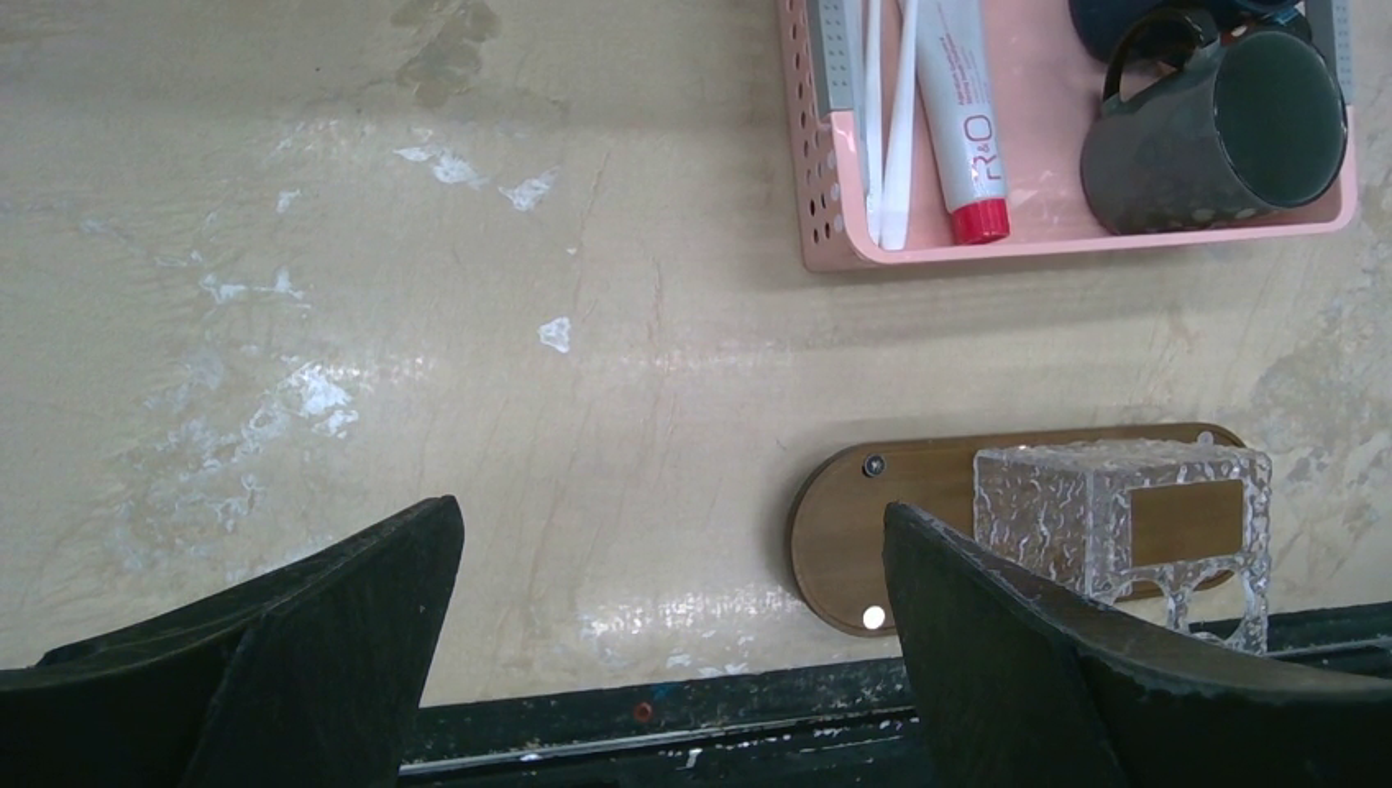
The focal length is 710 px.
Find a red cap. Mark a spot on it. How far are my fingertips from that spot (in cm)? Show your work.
Where the fingertips would meet: pixel (670, 514), depth ≈ 14.8 cm
Red cap: pixel (984, 217), depth ≈ 37.3 cm
Forward = object depth − fingertip depth = 37.3 − 14.8 = 22.5 cm
Right of the fingertips ≈ 15.5 cm
Down from the fingertips ≈ -12.0 cm
Straight-line distance = √(forward² + right² + down²) = √(22.5² + 15.5² + (-12.0)²) = 29.8 cm
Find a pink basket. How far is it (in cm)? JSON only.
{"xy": [1046, 74], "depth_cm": 41.5}
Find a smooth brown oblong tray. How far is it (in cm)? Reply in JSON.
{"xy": [847, 493], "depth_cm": 36.1}
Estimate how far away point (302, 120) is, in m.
0.320
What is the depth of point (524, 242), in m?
0.346
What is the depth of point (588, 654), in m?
0.357
